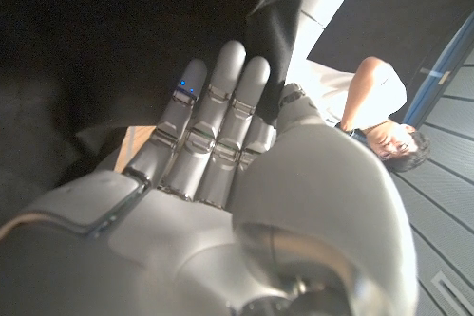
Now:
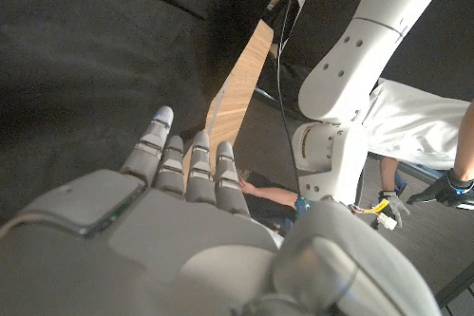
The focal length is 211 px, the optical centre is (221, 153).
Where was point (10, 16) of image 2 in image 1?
out of view
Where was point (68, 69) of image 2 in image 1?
out of view
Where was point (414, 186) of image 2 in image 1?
hidden
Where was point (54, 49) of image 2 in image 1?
out of view
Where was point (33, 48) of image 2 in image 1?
out of view
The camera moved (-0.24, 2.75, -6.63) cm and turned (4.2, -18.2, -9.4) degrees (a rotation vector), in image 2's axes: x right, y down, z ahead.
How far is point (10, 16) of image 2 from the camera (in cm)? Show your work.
Match in image 1: out of view, so can't triangulate
Depth ≈ 15.1 cm
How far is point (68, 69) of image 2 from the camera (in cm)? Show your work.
Match in image 1: out of view, so can't triangulate
Depth ≈ 19.9 cm
